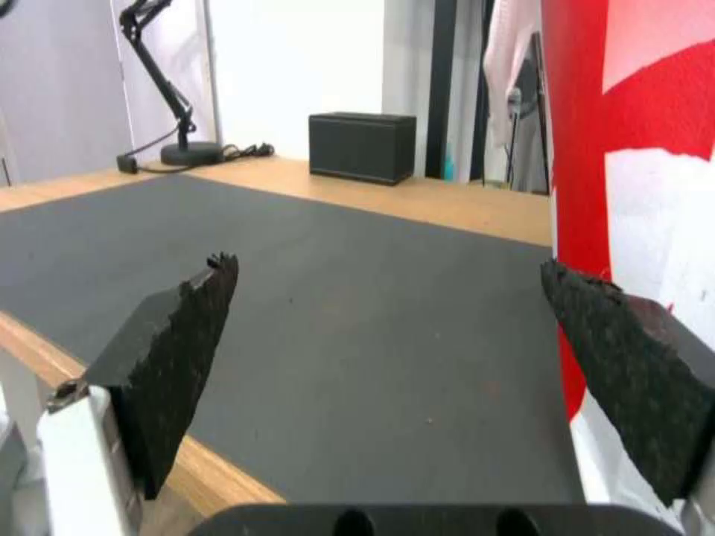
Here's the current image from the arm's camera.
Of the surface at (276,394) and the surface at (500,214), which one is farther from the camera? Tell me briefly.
That's the surface at (500,214).
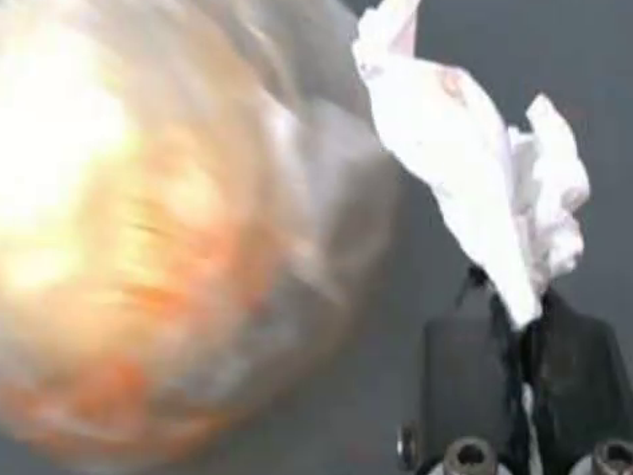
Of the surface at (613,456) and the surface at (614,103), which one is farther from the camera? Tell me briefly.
That's the surface at (614,103).
